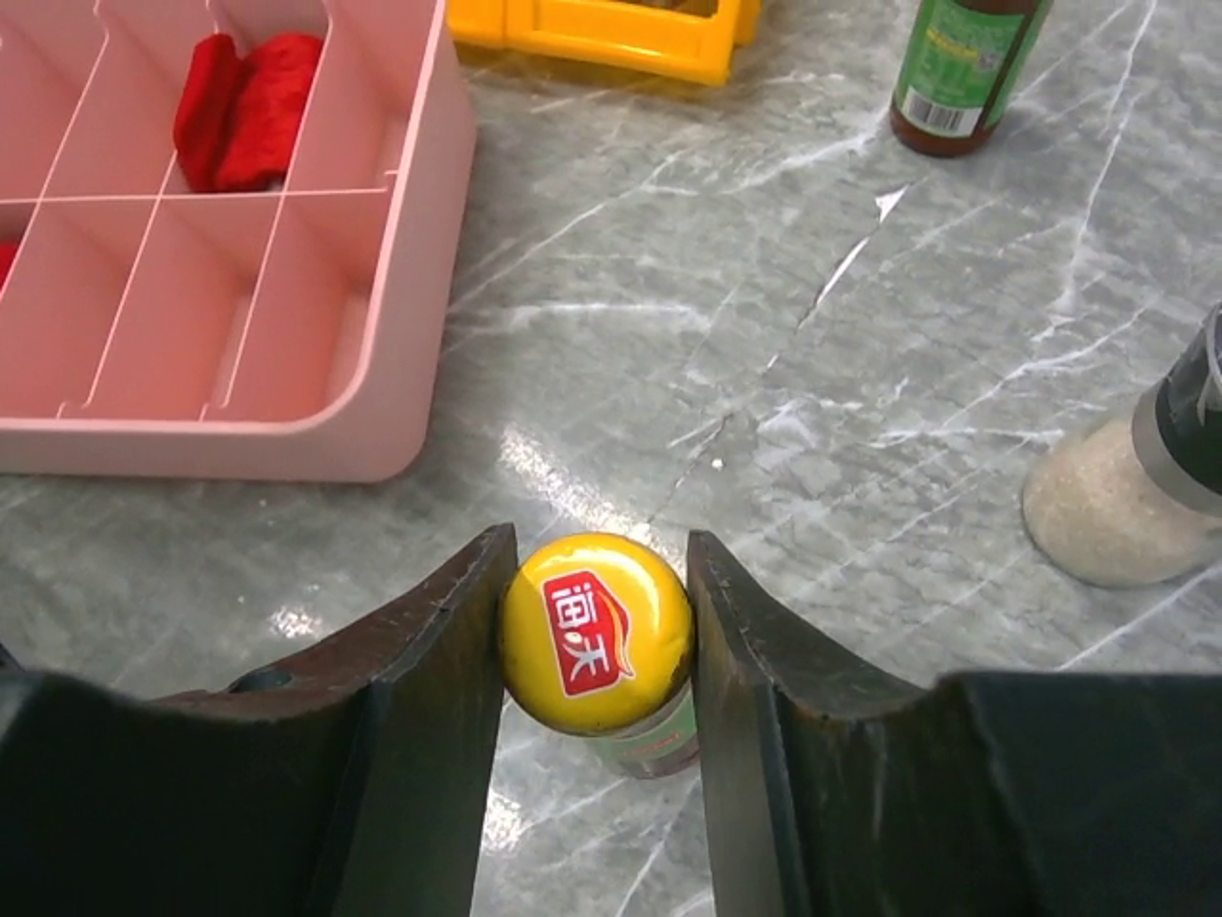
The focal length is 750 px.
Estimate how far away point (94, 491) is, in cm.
35.7
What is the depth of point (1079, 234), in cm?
35.0
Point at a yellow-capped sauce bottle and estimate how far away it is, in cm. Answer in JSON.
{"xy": [969, 46], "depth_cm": 31.3}
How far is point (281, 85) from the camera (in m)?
0.350
